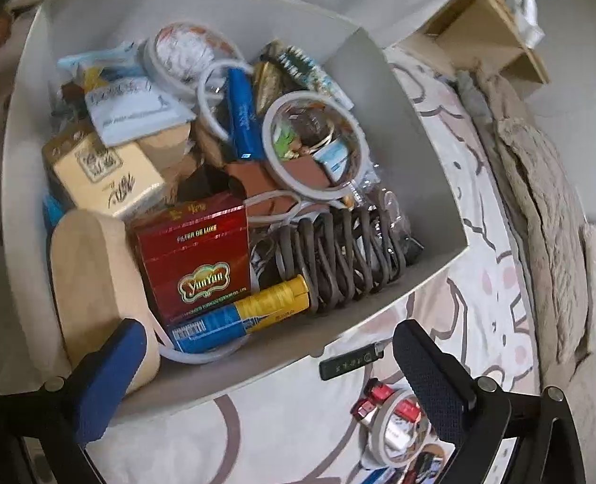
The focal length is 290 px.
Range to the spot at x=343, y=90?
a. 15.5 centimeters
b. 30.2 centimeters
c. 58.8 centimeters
b

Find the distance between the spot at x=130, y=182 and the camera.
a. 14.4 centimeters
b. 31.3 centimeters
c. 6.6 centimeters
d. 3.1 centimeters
a

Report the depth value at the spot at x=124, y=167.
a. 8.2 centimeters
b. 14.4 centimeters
b

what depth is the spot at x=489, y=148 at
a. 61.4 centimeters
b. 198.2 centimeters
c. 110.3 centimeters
a

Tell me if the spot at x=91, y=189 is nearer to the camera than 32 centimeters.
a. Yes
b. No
a

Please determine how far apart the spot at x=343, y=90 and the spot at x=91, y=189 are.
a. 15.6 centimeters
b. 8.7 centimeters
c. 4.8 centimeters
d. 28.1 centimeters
d

